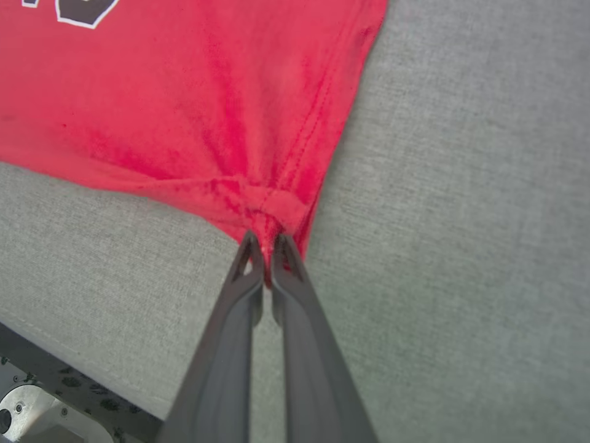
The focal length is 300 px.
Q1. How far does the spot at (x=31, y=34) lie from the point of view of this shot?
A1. That's 15.5 cm.

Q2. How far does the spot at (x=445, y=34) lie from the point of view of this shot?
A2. That's 14.2 cm.

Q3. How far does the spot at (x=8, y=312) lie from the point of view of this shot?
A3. That's 14.8 cm.

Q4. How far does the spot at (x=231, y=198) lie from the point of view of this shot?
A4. That's 12.1 cm.

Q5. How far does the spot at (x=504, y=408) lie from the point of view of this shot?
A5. That's 11.7 cm.

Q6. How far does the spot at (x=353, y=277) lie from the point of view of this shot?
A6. That's 12.7 cm.

